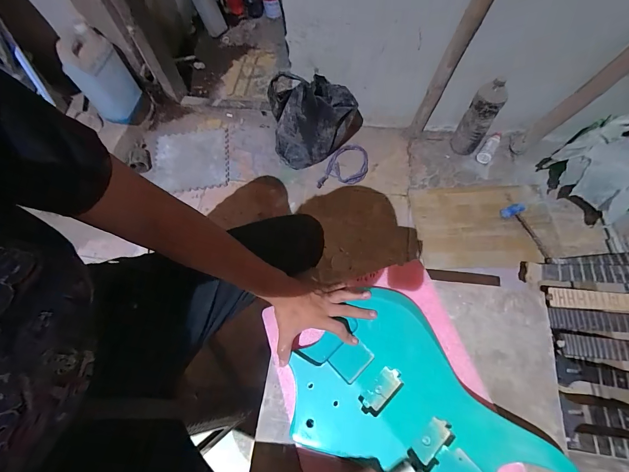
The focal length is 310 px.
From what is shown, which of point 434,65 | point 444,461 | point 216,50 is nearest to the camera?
point 444,461

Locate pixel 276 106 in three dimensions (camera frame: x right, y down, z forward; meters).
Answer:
(-0.127, -0.432, 1.026)

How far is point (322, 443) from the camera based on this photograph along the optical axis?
1.559ft

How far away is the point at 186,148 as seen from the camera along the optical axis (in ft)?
4.300

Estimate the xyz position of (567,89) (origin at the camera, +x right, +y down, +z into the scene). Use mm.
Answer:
(861, -498, 1050)

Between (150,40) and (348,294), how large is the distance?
119.8 cm

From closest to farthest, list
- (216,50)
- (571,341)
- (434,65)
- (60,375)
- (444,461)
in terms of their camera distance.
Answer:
(60,375) < (444,461) < (571,341) < (434,65) < (216,50)

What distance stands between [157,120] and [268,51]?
651 mm

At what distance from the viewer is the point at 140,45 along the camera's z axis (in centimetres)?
112.7

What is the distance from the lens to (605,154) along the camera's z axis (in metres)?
0.930

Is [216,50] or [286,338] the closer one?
[286,338]

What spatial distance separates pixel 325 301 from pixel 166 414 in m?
0.286

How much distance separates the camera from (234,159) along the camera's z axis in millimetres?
1268

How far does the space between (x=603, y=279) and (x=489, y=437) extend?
0.759m

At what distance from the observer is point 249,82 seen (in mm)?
1462

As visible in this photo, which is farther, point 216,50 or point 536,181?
point 216,50

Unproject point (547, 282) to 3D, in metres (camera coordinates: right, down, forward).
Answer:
(0.700, 0.139, 0.925)

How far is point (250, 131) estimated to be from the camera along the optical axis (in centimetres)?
132.5

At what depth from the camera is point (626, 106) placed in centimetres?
102.9

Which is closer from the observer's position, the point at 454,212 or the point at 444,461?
the point at 444,461

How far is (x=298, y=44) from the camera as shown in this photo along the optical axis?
1036 mm

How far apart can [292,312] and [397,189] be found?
81.0 cm

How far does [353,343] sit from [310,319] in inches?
3.36
